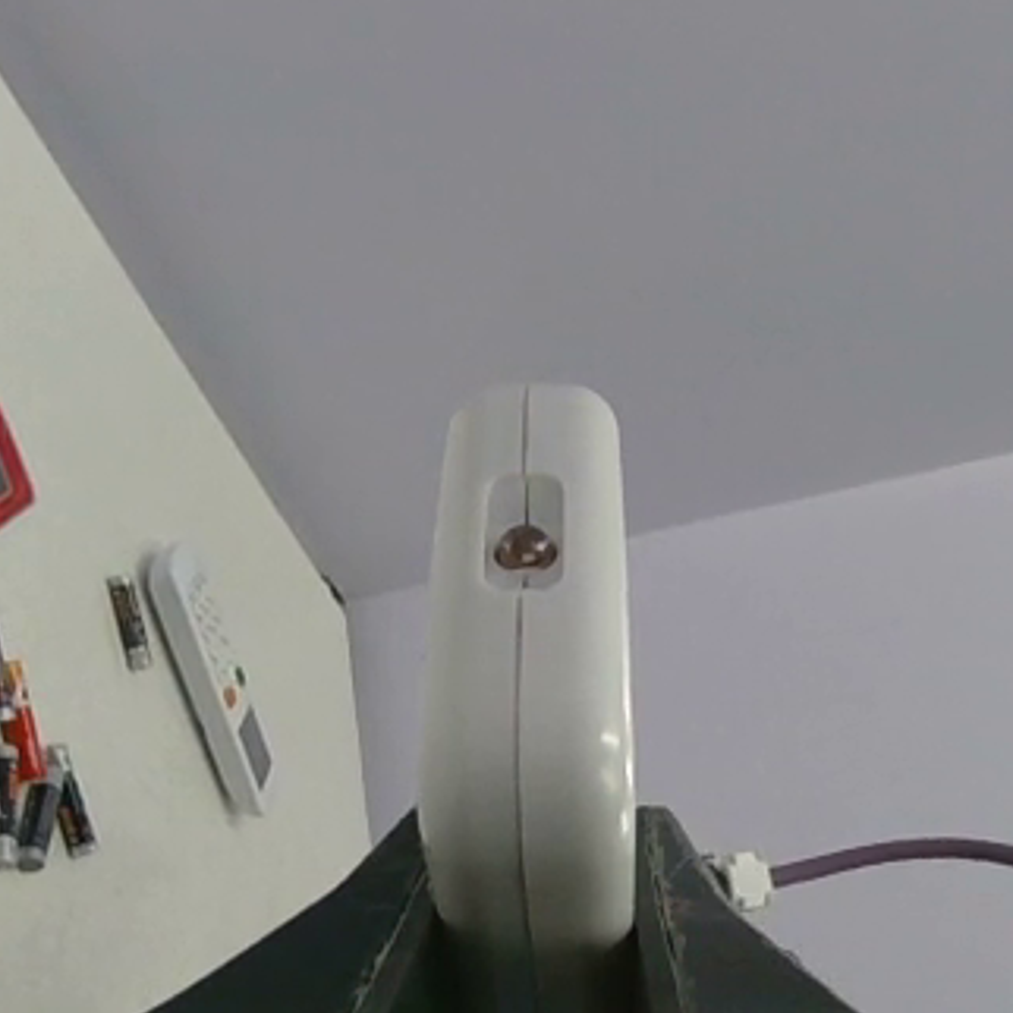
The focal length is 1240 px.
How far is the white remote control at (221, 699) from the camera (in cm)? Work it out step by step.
Physical size ≈ 13.9 cm
Edge pixels: (162, 552), (264, 806)
Apparent size = √((264 − 162)² + (806 − 552)²) = 274 px
Depth = focal length × physical size / apparent size = 1240 × 13.9 / 274 = 62.9 cm
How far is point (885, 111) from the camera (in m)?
0.675
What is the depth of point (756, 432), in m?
0.919
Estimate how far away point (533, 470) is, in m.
0.111
